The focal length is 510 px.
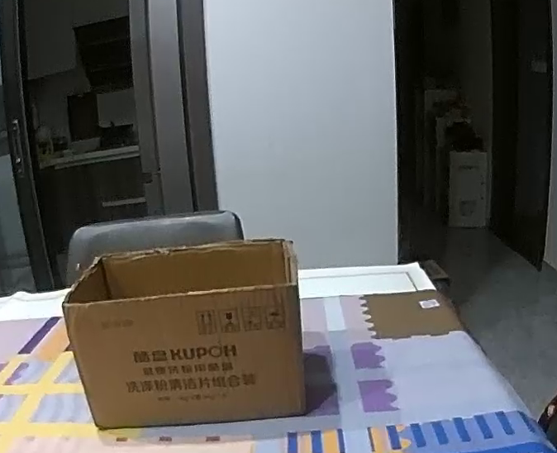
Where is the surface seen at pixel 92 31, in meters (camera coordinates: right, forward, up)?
(-1.403, 3.504, 1.515)

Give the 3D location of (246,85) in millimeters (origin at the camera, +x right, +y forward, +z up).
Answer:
(-104, 1577, 449)

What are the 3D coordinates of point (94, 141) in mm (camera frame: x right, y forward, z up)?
(-1462, 3871, 714)

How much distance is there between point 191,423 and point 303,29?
1332 millimetres

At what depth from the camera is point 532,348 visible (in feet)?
6.294

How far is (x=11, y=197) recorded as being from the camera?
1.811 meters

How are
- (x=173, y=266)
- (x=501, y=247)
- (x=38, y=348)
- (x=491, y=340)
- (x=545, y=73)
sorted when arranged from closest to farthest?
1. (x=173, y=266)
2. (x=38, y=348)
3. (x=491, y=340)
4. (x=545, y=73)
5. (x=501, y=247)

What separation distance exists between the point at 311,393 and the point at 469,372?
0.186 meters

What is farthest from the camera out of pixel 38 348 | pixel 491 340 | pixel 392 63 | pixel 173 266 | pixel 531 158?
pixel 531 158

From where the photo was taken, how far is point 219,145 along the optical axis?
162.9cm

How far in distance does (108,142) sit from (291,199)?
263.8 cm

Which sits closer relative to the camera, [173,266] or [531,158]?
[173,266]

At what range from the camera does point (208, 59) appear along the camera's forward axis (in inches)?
61.40

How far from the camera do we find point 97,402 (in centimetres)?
48.5

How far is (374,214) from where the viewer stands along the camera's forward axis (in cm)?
167.2

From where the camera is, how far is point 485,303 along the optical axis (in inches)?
94.19

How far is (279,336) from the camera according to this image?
468 mm

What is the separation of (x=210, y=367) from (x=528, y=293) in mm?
2438

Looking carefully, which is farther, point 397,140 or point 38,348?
point 397,140

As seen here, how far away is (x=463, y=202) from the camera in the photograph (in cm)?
364.6

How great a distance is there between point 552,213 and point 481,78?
4.538 feet

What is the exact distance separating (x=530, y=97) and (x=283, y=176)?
2068 mm

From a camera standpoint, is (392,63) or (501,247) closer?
(392,63)
